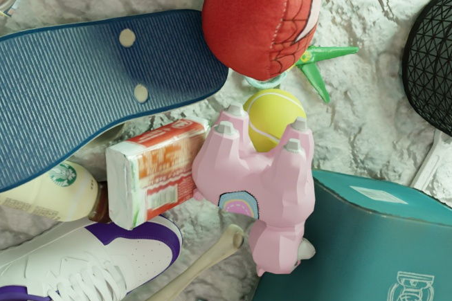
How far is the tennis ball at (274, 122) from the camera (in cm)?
61.8
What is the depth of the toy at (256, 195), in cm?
58.5
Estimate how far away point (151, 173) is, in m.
0.576
